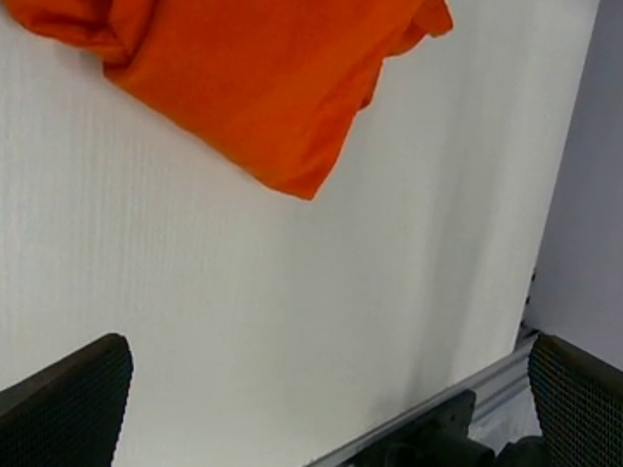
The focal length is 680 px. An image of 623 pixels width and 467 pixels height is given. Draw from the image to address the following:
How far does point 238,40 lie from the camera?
293mm

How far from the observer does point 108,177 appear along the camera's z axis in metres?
0.290

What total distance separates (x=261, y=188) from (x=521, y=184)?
362 mm

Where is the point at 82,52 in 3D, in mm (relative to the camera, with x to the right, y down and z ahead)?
(-87, -69, 268)

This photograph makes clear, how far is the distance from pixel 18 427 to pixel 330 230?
0.329m

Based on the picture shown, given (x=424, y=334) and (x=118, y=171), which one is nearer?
(x=118, y=171)

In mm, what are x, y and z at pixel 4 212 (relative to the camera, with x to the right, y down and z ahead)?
(-114, -7, 259)

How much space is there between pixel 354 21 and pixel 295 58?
0.034 metres

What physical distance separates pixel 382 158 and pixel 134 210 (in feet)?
0.633

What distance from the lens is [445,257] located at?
559mm

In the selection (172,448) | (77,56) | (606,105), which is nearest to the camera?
(77,56)

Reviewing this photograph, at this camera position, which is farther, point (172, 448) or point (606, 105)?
point (606, 105)

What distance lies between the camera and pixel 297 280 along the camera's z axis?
41.1 cm

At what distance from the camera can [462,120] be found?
519 millimetres

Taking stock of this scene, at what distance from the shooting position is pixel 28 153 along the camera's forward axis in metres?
0.261

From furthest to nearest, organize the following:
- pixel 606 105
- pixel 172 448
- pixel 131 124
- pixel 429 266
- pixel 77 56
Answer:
1. pixel 606 105
2. pixel 429 266
3. pixel 172 448
4. pixel 131 124
5. pixel 77 56

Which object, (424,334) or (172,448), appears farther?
(424,334)

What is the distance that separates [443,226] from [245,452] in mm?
237

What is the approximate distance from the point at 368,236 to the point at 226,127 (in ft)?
0.573

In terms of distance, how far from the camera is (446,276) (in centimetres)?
57.1

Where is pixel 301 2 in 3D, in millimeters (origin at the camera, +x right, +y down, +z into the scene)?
(-4, -102, 308)

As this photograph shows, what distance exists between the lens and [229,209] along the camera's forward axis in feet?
1.151

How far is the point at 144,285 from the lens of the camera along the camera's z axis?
0.321 metres
